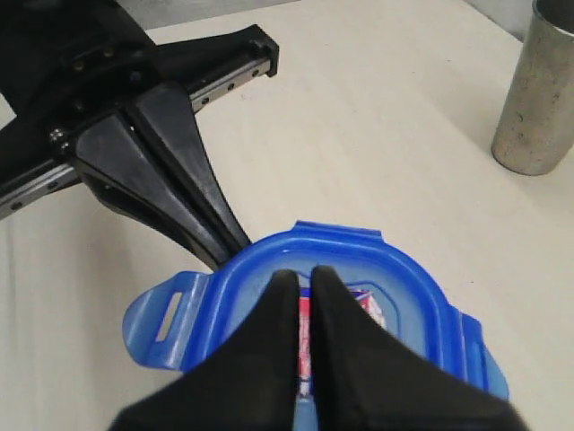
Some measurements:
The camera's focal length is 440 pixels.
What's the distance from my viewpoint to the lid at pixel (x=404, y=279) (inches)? About 5.9 in
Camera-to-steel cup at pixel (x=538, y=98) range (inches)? About 14.6 in
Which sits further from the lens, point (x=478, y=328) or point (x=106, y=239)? Point (x=106, y=239)
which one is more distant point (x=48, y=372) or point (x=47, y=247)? Point (x=47, y=247)
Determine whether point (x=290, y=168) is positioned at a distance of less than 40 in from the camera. Yep
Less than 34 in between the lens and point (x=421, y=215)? Yep
